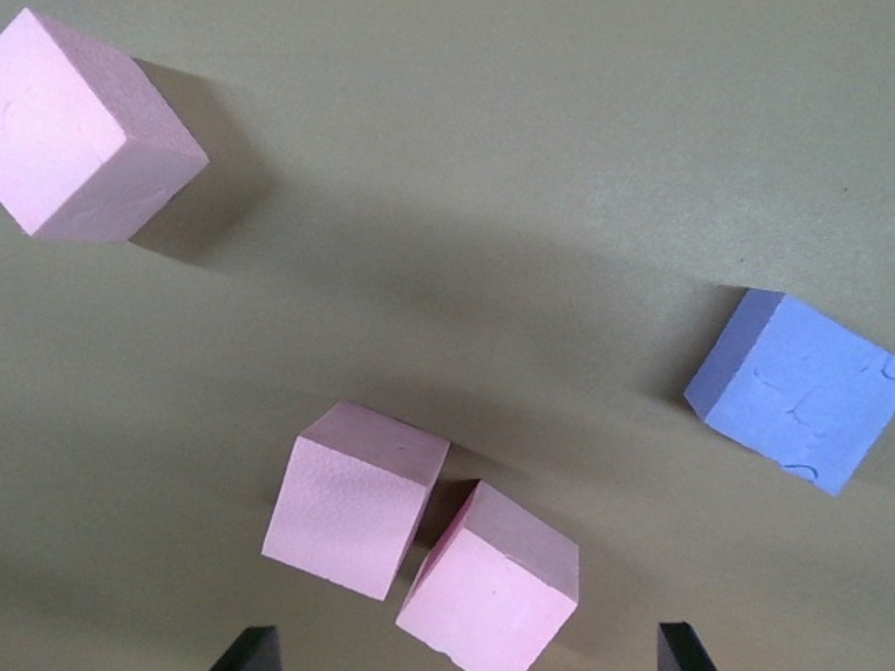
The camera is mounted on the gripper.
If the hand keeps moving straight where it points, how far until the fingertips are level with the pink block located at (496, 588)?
112 millimetres.
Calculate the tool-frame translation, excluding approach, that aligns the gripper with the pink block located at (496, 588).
Right 5 millimetres, down 36 millimetres.
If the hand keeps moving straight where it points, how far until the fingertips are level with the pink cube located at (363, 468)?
109 millimetres.
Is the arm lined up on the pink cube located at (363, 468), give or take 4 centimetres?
No.
